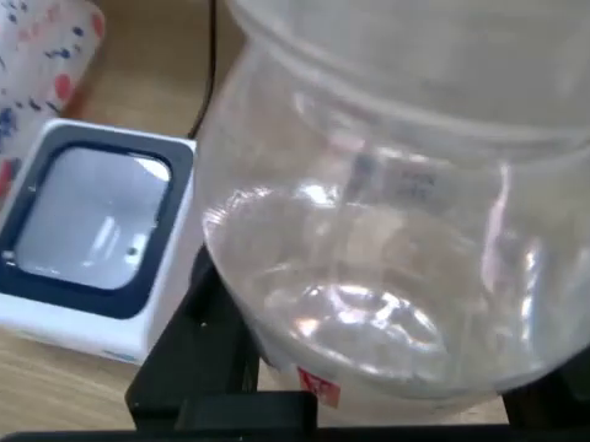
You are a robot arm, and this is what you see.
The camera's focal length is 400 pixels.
Query: Please report the distance between the lens and the spot at column 123, row 379. Report lengths in centimeters. Just the number.
Result: 22.7
Query: What's the camera's distance to the scanner seen at column 79, row 252? Report lengths in centimeters. Just the number.
Result: 20.2
Query: Is the spot at column 189, row 101 in front of the spot at column 41, row 262, as seen from the camera?
Result: No
Query: Q: distance between the spot at column 28, row 312 and the scanner seen at column 79, row 252? Report lengths in centimeters. Just the number.
Result: 3.4
Query: What's the depth of the spot at column 82, row 231 in this frame? Report lengths in centimeters. Just the number.
Result: 20.6
Query: In the actual world, the spot at column 82, row 231 is how far from the spot at column 123, row 379? Report lengths in centimeters. Just the number.
Result: 8.6
Query: What distance is the spot at column 140, row 133 from the camera at? Report lengths in centimeters. Just the number.
Result: 22.2
Query: I want to know how far the spot at column 28, row 312 is from the camera. Report lengths in centimeters. Just the number.
Result: 19.3
